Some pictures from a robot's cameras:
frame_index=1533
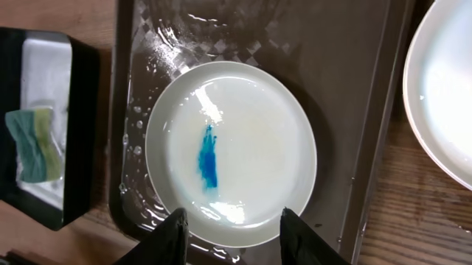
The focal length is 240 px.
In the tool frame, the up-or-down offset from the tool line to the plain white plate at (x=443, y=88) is 1.0 inches up.
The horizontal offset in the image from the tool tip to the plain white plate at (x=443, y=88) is 6.2 inches right.
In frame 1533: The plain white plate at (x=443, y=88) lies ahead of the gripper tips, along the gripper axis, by 4.2 inches.
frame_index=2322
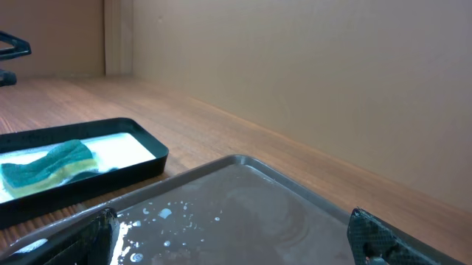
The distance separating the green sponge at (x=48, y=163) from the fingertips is 14.9 inches.
